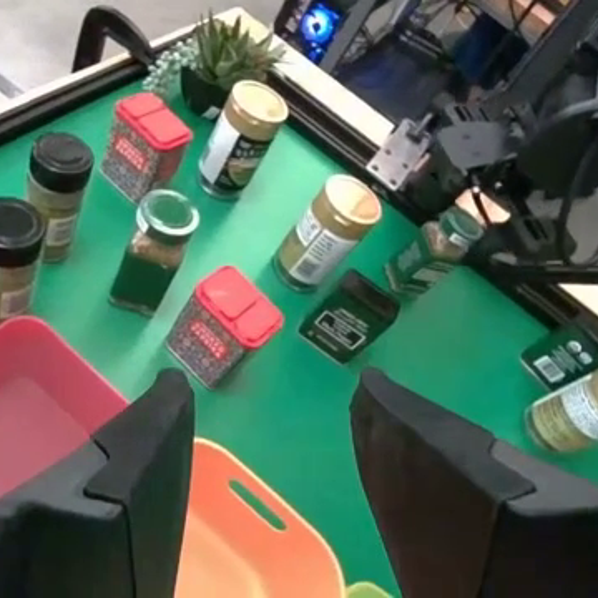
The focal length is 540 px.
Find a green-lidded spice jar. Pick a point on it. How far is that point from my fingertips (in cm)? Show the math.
Where the fingertips would meet: pixel (270, 398), depth ~ 11.0 cm
Green-lidded spice jar: pixel (421, 264), depth ~ 58.3 cm
Ahead = object depth - fingertip depth = 58.3 - 11.0 = 47.3 cm
Right of the fingertips ~ 20.7 cm
Down from the fingertips ~ -6.2 cm
Straight-line distance = sqrt(ahead**2 + right**2 + down**2) = sqrt(47.3**2 + 20.7**2 + (-6.2)**2) = 52.0 cm
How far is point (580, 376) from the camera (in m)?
0.586
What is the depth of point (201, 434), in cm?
42.8
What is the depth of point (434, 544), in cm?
7.2
